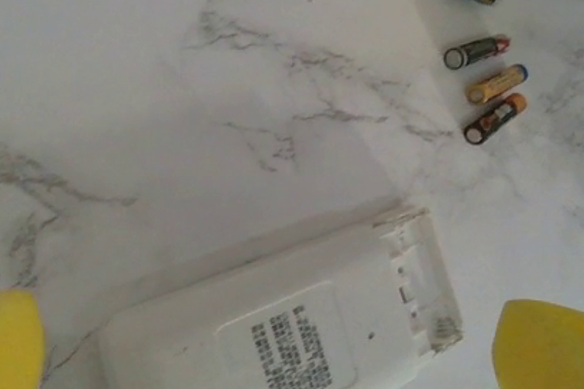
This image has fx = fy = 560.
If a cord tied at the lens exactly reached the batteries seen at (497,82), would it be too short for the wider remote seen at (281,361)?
no
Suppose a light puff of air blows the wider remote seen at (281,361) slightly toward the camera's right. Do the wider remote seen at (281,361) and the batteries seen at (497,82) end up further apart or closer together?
closer together
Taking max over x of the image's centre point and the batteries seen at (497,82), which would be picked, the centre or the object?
the object
